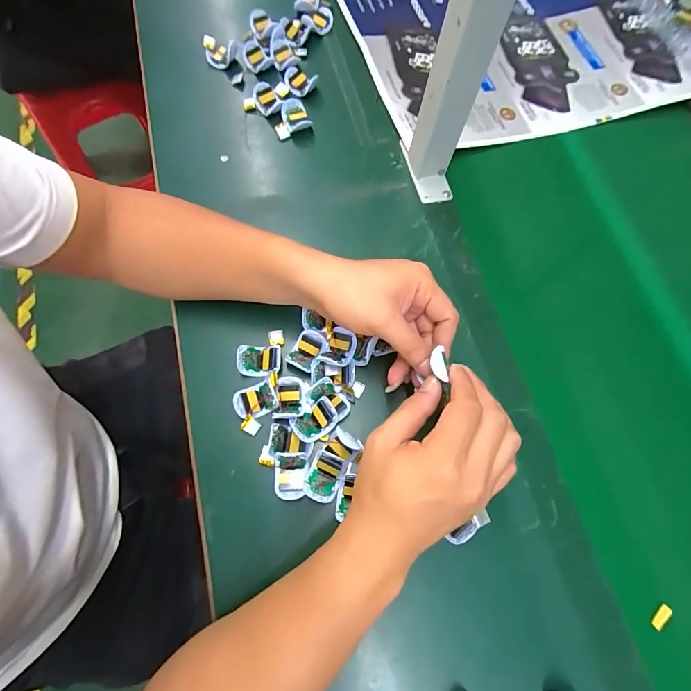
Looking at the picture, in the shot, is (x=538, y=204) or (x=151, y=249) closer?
(x=151, y=249)

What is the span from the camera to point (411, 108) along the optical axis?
0.516 m

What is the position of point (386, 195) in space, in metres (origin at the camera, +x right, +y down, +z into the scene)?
(0.049, -0.179, 0.471)

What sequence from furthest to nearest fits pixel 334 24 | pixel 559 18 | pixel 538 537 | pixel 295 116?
pixel 559 18
pixel 334 24
pixel 295 116
pixel 538 537

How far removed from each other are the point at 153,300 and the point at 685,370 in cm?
130.8

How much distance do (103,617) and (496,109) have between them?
827 millimetres

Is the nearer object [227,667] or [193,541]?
[227,667]

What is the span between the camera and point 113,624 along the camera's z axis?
480 mm

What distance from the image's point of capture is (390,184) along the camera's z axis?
0.477 m

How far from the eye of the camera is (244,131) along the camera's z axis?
50.0cm

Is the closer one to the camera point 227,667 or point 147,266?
point 227,667

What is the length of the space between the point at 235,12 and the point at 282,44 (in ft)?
0.528

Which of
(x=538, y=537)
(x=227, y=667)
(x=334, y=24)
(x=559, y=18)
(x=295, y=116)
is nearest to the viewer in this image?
(x=227, y=667)

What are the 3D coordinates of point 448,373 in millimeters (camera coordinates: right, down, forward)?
(78, 21, 298)

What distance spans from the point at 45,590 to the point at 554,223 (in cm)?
77.8

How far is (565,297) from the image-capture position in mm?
707

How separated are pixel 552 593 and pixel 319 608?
20.9 cm

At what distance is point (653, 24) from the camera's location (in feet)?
1.949

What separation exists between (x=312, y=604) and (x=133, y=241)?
334mm

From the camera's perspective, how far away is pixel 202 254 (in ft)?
1.166

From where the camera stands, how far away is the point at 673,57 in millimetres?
572

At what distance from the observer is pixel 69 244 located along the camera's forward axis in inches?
13.86

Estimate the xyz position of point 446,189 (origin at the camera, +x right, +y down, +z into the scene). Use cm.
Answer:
(12.0, -18.7, 46.9)
